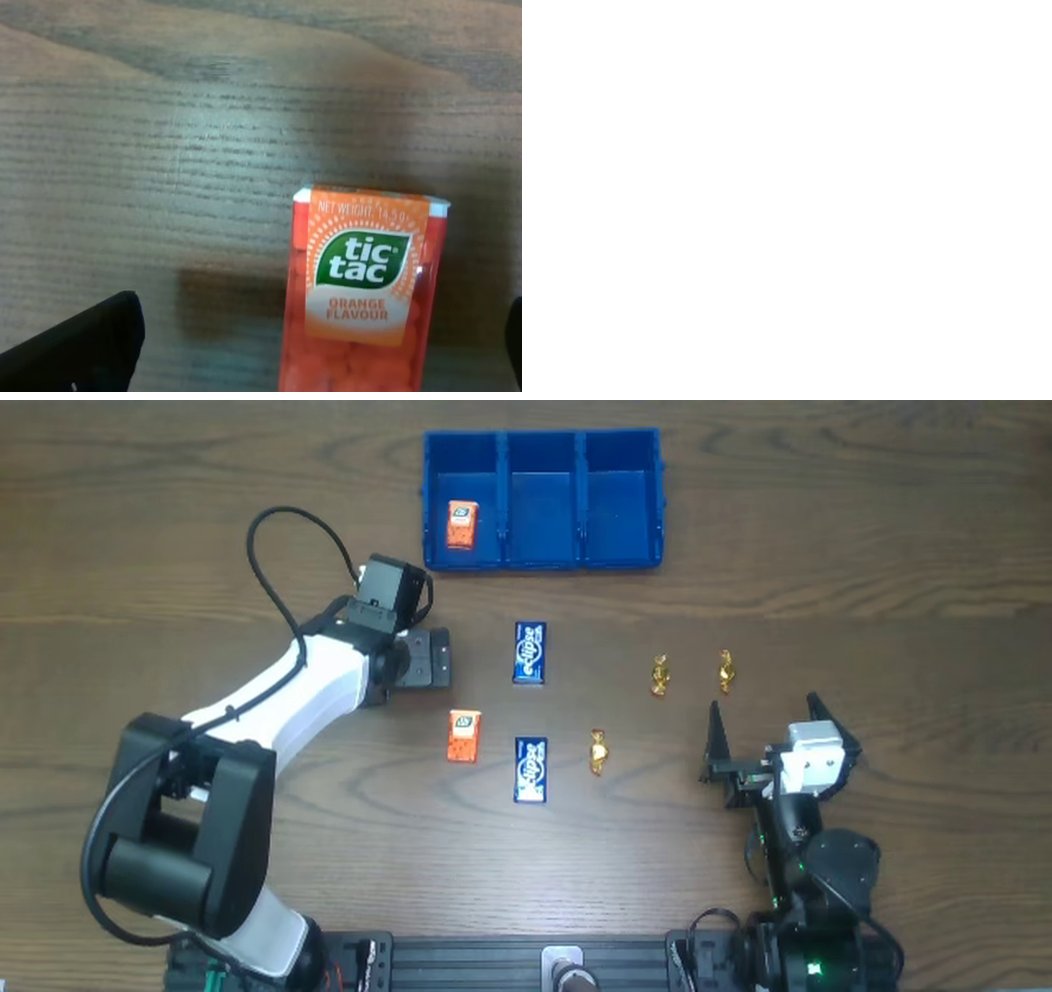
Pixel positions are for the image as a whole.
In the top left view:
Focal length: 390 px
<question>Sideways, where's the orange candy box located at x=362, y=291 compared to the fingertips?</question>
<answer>11mm right</answer>
